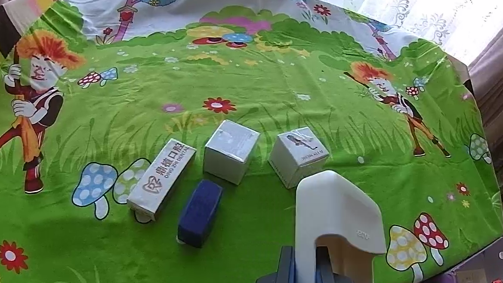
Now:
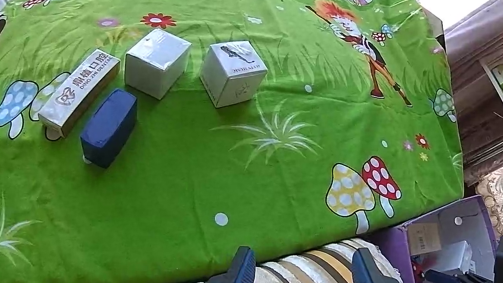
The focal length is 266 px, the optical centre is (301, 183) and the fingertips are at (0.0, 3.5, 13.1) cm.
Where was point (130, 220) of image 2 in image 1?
out of view
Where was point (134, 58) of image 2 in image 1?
[213, 151]
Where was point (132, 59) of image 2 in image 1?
[212, 152]
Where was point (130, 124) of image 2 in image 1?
[218, 210]
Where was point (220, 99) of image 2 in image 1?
[291, 182]
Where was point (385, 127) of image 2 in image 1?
[430, 183]
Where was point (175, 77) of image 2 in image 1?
[248, 164]
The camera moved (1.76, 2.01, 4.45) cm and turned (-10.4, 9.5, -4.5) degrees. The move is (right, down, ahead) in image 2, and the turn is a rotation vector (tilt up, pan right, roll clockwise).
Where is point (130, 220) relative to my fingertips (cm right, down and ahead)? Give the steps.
Same point in image 1: out of view, so can't triangulate
Depth by eye: about 15.2 cm
Right of the camera: about -11.6 cm
Down from the camera: about 2.5 cm
From the fingertips = (right, down, depth) - fingertips = (-11.6, 2.5, 15.2) - (0.0, 3.5, 13.1) = (-11.6, -1.0, 2.1) cm
Between the fingers? no
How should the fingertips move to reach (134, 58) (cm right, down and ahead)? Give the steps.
Same point in image 1: (213, 151)
Lens distortion: too large to triangulate
Depth by eye: about 15.6 cm
Right of the camera: about -12.7 cm
Down from the camera: about -9.5 cm
From the fingertips = (right, down, depth) - fingertips = (-12.7, -9.5, 15.6) - (0.0, 3.5, 13.1) = (-12.7, -13.0, 2.5) cm
Between the fingers? no
